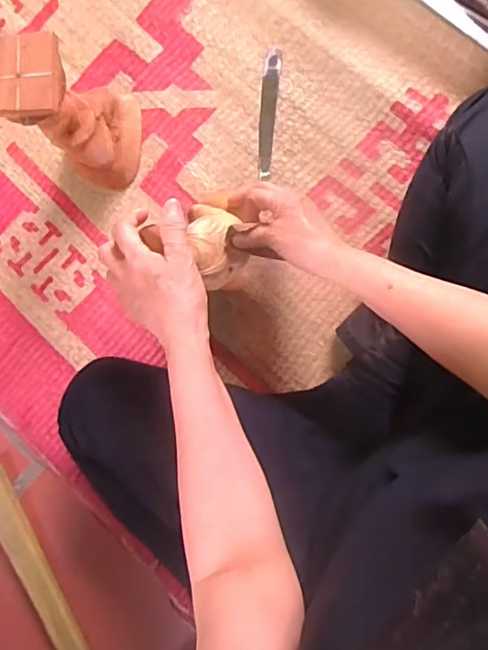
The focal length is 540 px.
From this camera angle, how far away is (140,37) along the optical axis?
0.69 m

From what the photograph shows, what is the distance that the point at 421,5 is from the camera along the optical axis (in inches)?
24.03

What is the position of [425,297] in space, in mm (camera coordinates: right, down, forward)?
(152, -23, 448)

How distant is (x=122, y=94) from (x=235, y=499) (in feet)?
1.67

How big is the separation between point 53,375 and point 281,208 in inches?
14.73

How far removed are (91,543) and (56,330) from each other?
272 millimetres

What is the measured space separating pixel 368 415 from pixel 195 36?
51.1 cm

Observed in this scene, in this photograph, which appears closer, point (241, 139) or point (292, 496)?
point (292, 496)

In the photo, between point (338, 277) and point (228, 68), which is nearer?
point (338, 277)

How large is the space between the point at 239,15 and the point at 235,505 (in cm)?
58.2

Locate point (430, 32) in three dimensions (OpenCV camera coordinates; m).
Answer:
(0.214, -0.336, 0.619)

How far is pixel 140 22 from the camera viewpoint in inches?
27.21

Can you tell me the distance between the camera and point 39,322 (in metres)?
0.69

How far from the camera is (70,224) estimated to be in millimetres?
694

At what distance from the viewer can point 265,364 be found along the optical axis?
2.152 feet

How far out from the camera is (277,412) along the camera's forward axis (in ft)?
1.90

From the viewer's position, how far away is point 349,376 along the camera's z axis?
603mm

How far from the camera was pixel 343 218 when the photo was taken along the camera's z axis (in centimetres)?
63.8

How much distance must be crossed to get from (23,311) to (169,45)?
1.278 feet

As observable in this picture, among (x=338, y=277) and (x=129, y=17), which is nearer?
(x=338, y=277)

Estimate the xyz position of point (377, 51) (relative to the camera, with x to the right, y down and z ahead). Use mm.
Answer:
(159, -327, 644)
